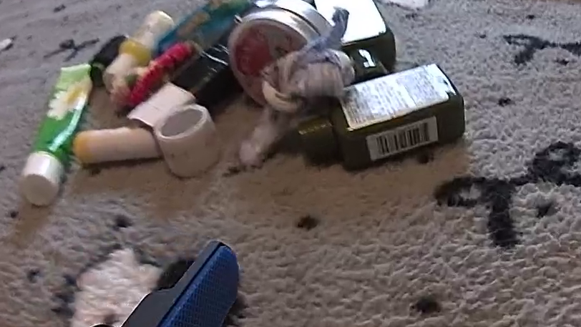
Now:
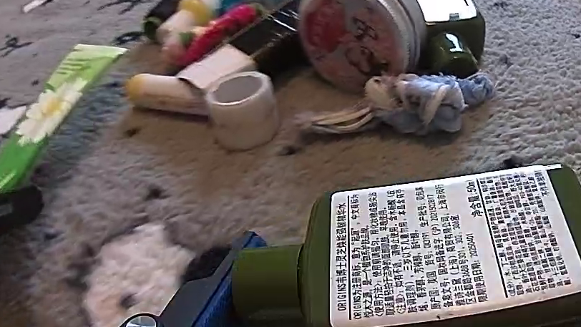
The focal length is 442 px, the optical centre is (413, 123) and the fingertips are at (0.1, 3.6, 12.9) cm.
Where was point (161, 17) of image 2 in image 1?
[104, 62]
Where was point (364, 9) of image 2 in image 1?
[284, 39]
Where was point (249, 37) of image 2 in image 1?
[187, 74]
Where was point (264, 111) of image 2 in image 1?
[207, 139]
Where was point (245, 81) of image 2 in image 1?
[188, 114]
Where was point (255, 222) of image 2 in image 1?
[210, 235]
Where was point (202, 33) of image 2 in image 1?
[144, 74]
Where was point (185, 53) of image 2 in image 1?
[131, 93]
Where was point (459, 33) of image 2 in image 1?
[371, 49]
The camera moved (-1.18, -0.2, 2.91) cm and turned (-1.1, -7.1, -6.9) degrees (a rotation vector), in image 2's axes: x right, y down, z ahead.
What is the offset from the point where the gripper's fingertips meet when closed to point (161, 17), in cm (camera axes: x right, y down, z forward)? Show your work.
Same point in image 1: (104, 62)
Lens distortion: too large to triangulate
Depth ≈ 28.2 cm
Right of the camera ≈ -18.7 cm
Down from the camera ≈ -7.9 cm
Offset = (right, down, depth) − fingertips = (-18.7, -7.9, 28.2) − (0.1, 3.6, 12.9) = (-18.8, -11.5, 15.3) cm
Between the fingers? no
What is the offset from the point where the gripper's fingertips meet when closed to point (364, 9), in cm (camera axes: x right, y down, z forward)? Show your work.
Same point in image 1: (284, 39)
Lens distortion: too large to triangulate
Depth ≈ 20.7 cm
Right of the camera ≈ -2.4 cm
Down from the camera ≈ -5.5 cm
Offset = (right, down, depth) − fingertips = (-2.4, -5.5, 20.7) − (0.1, 3.6, 12.9) = (-2.5, -9.1, 7.8) cm
Between the fingers? no
